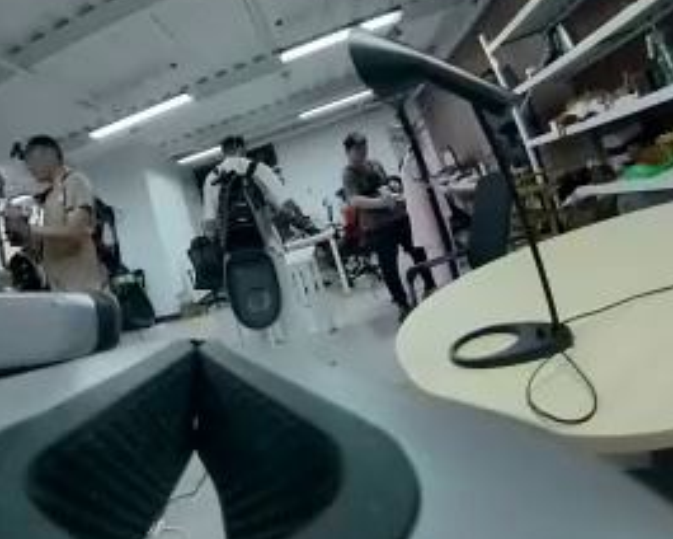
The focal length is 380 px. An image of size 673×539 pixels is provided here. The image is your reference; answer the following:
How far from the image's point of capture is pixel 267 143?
493.7 centimetres

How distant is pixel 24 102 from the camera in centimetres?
258.1

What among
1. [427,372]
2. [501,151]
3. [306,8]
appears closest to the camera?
[501,151]

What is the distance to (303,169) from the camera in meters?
5.024

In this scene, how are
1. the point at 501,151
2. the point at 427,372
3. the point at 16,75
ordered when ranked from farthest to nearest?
the point at 16,75 > the point at 427,372 > the point at 501,151

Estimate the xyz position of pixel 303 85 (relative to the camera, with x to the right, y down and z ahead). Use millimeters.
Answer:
(-326, -2341, 4602)

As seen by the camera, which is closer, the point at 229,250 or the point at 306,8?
the point at 229,250

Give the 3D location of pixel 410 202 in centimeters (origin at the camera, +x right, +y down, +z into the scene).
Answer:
(52.7, -45.7, 279.6)

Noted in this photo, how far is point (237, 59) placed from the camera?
363.6 centimetres

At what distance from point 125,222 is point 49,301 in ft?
17.509

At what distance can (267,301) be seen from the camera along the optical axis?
2229 millimetres

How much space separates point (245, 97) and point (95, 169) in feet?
7.900

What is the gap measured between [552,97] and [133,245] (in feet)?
16.686

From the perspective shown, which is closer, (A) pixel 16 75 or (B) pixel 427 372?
(B) pixel 427 372

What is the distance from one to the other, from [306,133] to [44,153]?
3.782 meters

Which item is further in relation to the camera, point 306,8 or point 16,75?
point 306,8

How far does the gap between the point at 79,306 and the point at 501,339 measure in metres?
0.764

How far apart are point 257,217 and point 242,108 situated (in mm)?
3206

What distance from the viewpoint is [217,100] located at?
4233mm

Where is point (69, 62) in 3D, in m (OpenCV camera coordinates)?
(-2.170, -1.680, 2.327)

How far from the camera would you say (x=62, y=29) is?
6.029 feet

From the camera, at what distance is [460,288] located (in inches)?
45.31

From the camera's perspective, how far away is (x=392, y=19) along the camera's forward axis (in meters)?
3.121
